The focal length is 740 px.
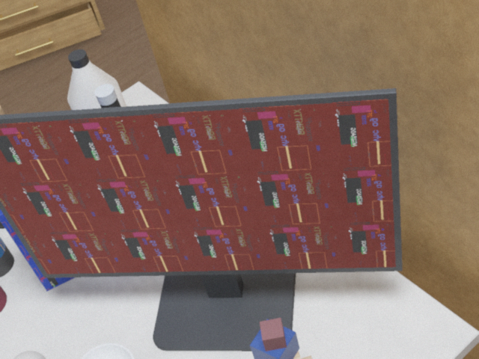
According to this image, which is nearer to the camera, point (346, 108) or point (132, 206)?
point (346, 108)

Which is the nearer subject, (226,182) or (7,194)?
(226,182)

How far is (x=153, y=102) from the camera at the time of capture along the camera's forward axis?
1563 mm

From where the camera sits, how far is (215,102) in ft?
2.830

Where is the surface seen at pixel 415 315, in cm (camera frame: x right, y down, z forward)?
(26.5, 20.4, 111.8)

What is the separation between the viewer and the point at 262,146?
0.905 m

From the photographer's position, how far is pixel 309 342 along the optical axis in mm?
1118

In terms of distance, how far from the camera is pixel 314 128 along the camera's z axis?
87.3 centimetres

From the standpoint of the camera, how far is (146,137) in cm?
91.4

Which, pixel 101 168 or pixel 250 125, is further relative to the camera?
pixel 101 168

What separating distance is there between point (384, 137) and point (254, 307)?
0.412m

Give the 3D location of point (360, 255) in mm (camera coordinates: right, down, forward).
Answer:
(171, 107, 1050)

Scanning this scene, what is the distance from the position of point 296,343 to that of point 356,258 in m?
0.162

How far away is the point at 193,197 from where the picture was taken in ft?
3.249

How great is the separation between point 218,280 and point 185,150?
0.301 meters

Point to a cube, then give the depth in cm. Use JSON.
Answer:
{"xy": [272, 334], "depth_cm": 92.5}

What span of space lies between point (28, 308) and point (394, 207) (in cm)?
65.7

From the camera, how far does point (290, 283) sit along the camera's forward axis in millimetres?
1185
